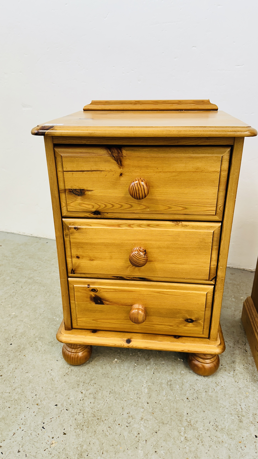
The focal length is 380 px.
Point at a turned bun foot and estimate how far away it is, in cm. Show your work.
Pixel: (204, 363)
Edge pixels: (188, 361), (219, 365)
Span in the image = sqrt((219 - 188)^2 + (365 - 361)^2) = 31 px
Real span: about 7.8 cm
Distance = focal length * real span / span in the image = 380 * 7.8 / 31 = 95.6 cm
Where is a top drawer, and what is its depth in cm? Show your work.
Pixel: (155, 188)
Edge pixels: (58, 180), (225, 182)
Span in the image = sqrt((225 - 58)^2 + (182 - 180)^2) = 167 px
Real span: about 35.8 cm
Distance = focal length * real span / span in the image = 380 * 35.8 / 167 = 81.5 cm
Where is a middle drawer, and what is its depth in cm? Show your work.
Pixel: (148, 247)
Edge pixels: (65, 246), (217, 253)
Span in the image = sqrt((217 - 65)^2 + (253 - 246)^2) = 152 px
Real span: about 34.7 cm
Distance = focal length * real span / span in the image = 380 * 34.7 / 152 = 86.8 cm
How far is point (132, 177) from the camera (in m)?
0.825
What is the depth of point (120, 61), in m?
1.342
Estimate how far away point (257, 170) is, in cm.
135.3
